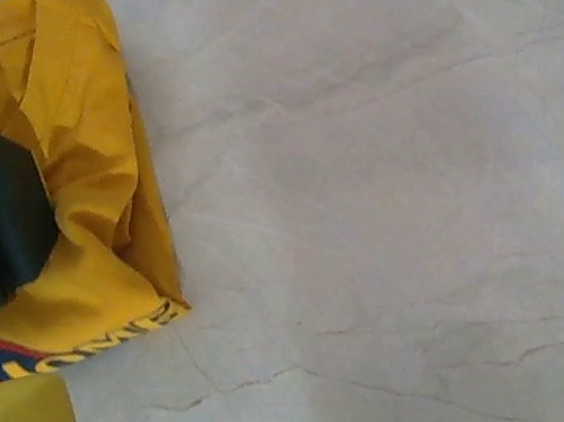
**Question:** Can you tell how far the surface at 549,102 is from the camera (centimeters)? A rough figure will do.
**Answer:** 26

**Question:** In the actual world, the surface at 401,294 is how far from the surface at 30,414 (centimeters)? A rough figure will do.
**Answer:** 19

**Question:** Say the depth of the surface at 214,182. Report lengths in centimeters. A rough figure will do.
**Answer:** 29

